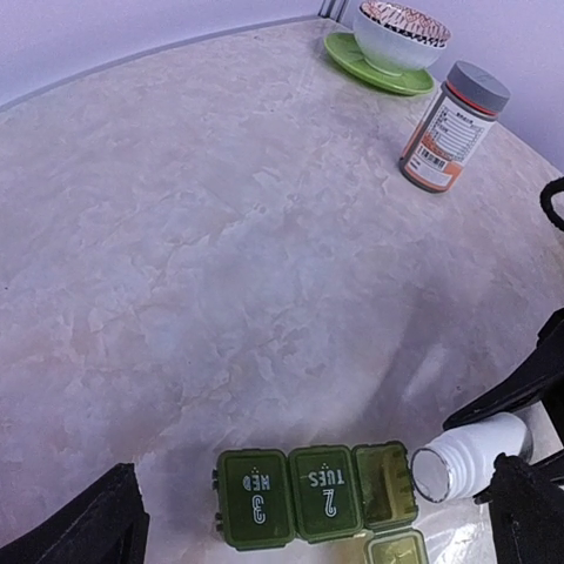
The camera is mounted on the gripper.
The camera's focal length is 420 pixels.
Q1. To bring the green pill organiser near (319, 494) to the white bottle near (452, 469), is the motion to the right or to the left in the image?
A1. right

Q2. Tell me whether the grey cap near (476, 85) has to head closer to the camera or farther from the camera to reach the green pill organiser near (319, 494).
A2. closer

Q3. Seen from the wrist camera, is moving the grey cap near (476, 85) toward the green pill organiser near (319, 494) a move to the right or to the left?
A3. left

